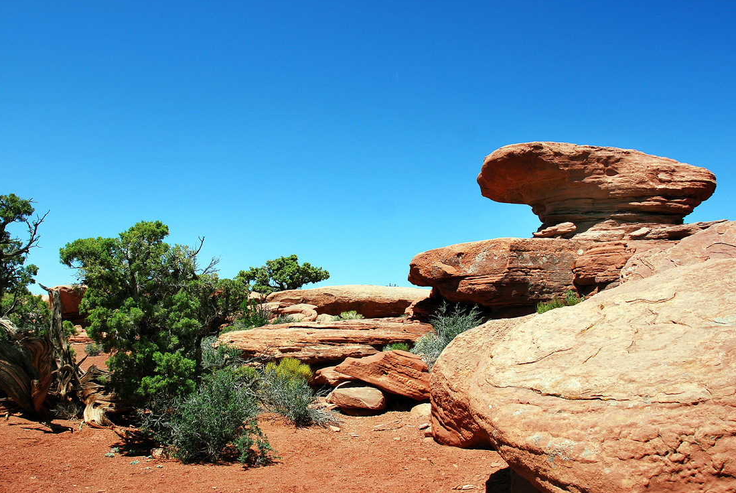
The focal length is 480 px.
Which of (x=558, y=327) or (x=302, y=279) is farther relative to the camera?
(x=302, y=279)

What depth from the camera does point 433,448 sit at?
679 centimetres

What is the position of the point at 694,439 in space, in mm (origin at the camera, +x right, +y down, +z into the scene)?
(2071, 1227, 3115)

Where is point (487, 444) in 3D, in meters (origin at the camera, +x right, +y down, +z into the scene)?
(1.58, 2.65, 6.44)

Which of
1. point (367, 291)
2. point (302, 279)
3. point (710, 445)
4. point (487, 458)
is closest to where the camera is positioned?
point (710, 445)

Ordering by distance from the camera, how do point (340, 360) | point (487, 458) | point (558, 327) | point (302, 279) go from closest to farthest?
point (558, 327) → point (487, 458) → point (340, 360) → point (302, 279)

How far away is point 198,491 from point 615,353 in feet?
15.4

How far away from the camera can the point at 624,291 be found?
524 cm

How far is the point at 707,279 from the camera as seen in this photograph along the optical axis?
4.61 metres

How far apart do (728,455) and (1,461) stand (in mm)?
7600

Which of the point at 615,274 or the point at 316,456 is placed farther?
the point at 615,274

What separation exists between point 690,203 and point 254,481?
14.9 m

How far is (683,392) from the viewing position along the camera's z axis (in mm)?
3341

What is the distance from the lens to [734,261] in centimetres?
488

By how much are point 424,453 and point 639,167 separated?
1225 cm

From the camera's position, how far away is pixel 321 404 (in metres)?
9.58

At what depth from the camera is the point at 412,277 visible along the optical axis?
14.2 metres

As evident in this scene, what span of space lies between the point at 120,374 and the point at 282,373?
3.39 meters

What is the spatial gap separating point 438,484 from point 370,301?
14.3 meters

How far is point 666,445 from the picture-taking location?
10.3ft

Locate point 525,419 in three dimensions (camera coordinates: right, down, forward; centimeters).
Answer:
(123, 136, 379)

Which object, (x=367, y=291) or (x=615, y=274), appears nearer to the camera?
(x=615, y=274)

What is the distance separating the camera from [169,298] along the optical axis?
7739 mm
